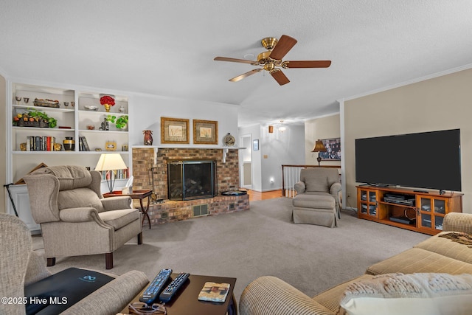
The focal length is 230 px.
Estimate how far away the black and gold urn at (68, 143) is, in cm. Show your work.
Edge pixels: (68, 136), (68, 151)
Real size across the line of sight ≈ 23.7 cm
Size in pixels = 151 - 136 = 15 px
Depth = focal length · real size / size in pixels = 230 · 23.7 / 15 = 363.4 cm
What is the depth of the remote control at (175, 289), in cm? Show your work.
Edge pixels: (186, 272), (161, 302)
Real size across the line of sight ≈ 18.6 cm
Size in pixels = √((186 - 161)² + (302 - 272)²) = 39 px
Depth = focal length · real size / size in pixels = 230 · 18.6 / 39 = 109.7 cm
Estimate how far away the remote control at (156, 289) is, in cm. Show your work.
Edge pixels: (168, 268), (144, 303)
Real size across the line of sight ≈ 19.5 cm
Size in pixels = √((168 - 144)² + (303 - 268)²) = 42 px
Depth = focal length · real size / size in pixels = 230 · 19.5 / 42 = 106.8 cm
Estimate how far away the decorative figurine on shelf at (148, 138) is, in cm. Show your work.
Edge pixels: (147, 129), (148, 145)
Real size across the line of sight ≈ 29.0 cm
Size in pixels = √((148 - 147)² + (145 - 129)²) = 16 px
Depth = focal length · real size / size in pixels = 230 · 29.0 / 16 = 416.9 cm
